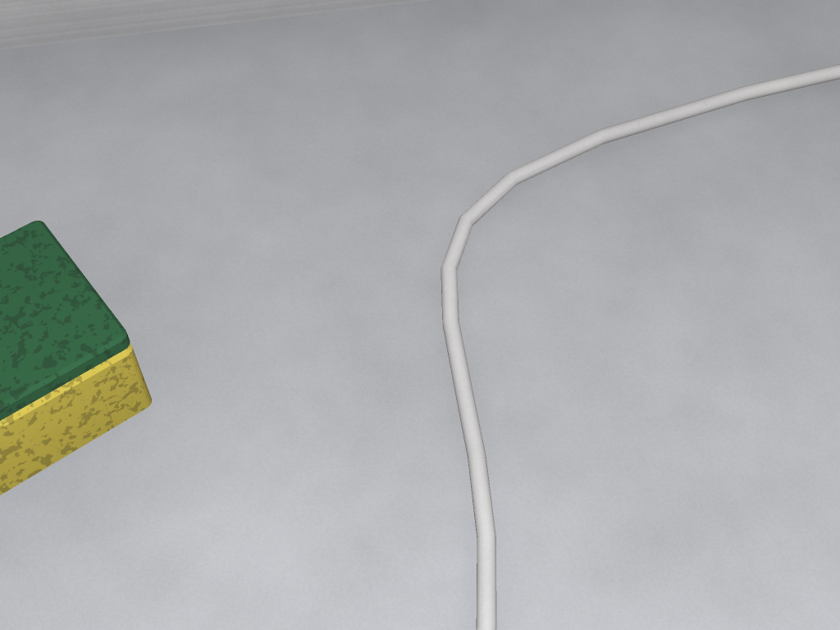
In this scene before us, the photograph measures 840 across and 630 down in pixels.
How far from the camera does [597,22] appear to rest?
45.0 centimetres

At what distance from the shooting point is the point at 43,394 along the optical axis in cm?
31.1

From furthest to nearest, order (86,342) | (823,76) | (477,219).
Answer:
(823,76) > (477,219) > (86,342)

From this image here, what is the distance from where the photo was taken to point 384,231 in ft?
1.269

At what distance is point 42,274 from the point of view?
33.0cm

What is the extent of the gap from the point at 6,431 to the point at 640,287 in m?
0.196

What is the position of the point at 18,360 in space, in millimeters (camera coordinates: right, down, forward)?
(-109, 12, 312)

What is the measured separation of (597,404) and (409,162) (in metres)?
0.116

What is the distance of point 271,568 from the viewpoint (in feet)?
1.032

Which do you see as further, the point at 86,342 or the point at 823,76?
the point at 823,76

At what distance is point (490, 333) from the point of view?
14.21 inches

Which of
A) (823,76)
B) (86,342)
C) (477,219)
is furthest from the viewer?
(823,76)

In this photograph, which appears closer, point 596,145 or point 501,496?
point 501,496

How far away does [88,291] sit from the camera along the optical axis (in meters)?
0.326

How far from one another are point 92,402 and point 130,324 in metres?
0.045

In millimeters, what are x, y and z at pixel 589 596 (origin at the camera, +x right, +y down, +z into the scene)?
(45, 75, 308)

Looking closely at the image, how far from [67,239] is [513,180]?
15.2 centimetres

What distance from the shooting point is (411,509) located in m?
0.325

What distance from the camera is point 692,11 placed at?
1.485 feet

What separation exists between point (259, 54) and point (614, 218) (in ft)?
0.502

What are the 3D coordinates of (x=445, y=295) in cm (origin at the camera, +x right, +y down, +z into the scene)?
(0.8, -0.6, 36.4)

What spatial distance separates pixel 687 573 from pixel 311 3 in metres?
0.264
